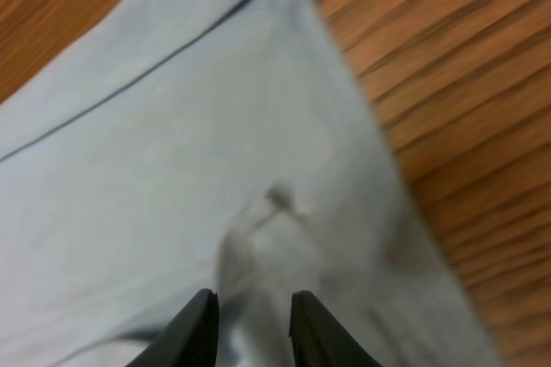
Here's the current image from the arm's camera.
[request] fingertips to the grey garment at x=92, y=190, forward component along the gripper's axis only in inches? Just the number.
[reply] 2.9
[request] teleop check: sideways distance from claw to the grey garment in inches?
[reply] 3.1 left
